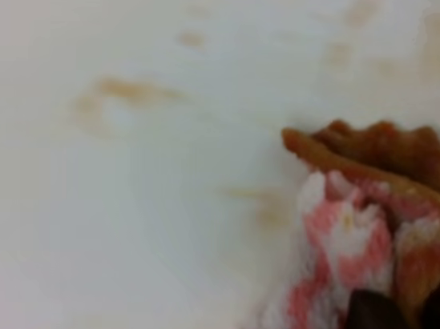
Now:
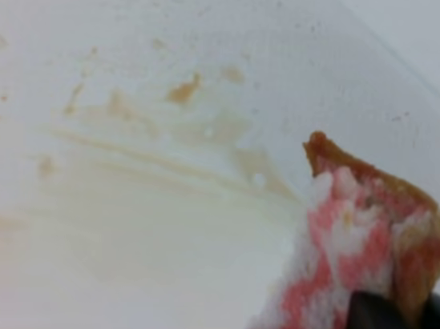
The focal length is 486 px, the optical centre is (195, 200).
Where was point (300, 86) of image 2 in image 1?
out of view
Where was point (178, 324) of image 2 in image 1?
out of view
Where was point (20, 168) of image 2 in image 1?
[226, 217]
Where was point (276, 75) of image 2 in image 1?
out of view
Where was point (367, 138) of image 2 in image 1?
out of view
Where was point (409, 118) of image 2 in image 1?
out of view
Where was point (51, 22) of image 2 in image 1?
out of view
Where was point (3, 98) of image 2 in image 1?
[180, 34]
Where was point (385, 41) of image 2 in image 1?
out of view
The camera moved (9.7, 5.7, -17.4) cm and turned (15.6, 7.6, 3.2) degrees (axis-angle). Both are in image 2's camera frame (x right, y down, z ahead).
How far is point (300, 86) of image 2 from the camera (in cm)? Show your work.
In image 1: out of view, so can't triangulate
Depth ≈ 36.8 cm
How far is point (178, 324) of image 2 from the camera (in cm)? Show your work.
In image 1: out of view, so can't triangulate
Depth ≈ 27.9 cm
